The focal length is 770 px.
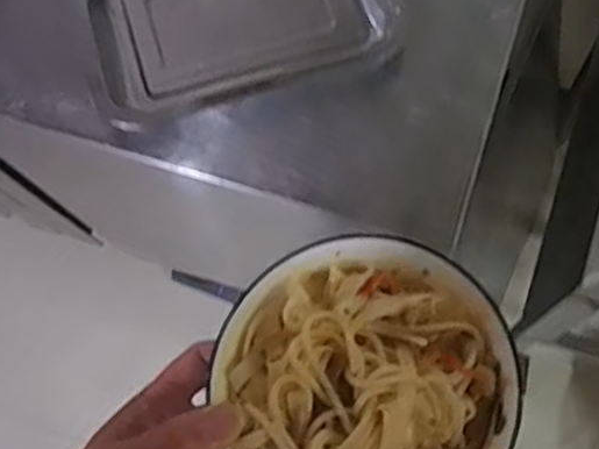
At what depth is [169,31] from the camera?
668 mm

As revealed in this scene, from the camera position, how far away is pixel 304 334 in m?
0.383

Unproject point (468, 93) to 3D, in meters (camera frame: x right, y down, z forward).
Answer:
(0.139, -0.107, 0.616)

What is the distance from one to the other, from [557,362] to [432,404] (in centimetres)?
105.3

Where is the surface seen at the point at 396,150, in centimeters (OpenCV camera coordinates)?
(8.3, -6.2, 64.2)

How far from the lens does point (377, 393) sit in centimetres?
37.1

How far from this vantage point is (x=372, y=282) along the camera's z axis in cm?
39.9

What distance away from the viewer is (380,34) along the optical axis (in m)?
0.628

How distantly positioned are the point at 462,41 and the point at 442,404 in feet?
1.190

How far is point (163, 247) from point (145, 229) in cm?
5.8

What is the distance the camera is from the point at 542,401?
133.1 centimetres

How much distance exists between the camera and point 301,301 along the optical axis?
0.391m

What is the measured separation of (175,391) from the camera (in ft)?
1.372

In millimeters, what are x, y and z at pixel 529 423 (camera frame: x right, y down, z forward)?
(405, 348, 1331)

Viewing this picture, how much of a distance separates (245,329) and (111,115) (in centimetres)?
30.1

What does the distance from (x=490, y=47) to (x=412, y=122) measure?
9.1cm

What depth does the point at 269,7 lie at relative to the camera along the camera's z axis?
26.14 inches
